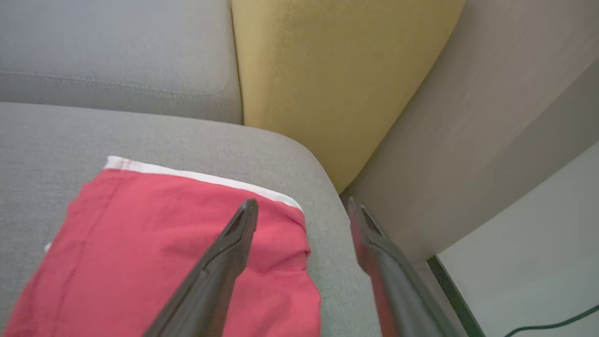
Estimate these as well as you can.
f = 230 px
Input: Please report the distance between the lens and point [254, 190]. Answer in a sentence.
Output: The photo places point [254, 190] at a depth of 24.1 centimetres.
Input: How far back from the lens is the grey cushion @ [56, 135]? Answer in a sentence.
Output: The camera sees the grey cushion @ [56, 135] at a depth of 22.1 centimetres.
Input: Where along the depth axis is point [311, 191], counting from the camera? Answer in a sentence.
Output: From the viewpoint of this photo, point [311, 191] is 29.5 centimetres away.
Input: In three-dimensional space, how far apart are the garment @ [155, 243] and the beige wall panel @ [468, 141]? Answer in a sentence.
Output: The real-world distance between the garment @ [155, 243] and the beige wall panel @ [468, 141] is approximately 45.3 centimetres.
Input: Please tell me the depth of point [354, 107] as seen from the camera. Answer in a sentence.
Output: Judging by eye, point [354, 107] is 41.6 centimetres from the camera.
Input: The grey cushion @ [56, 135] is how far from point [354, 107]? Answer in a sentence.
Output: The grey cushion @ [56, 135] lies at a distance from point [354, 107] of about 40.5 centimetres.
Input: Let me check the distance from point [548, 147] to point [336, 310]. Answer in a sentence.
Output: From point [548, 147] to point [336, 310] it is 42.9 centimetres.
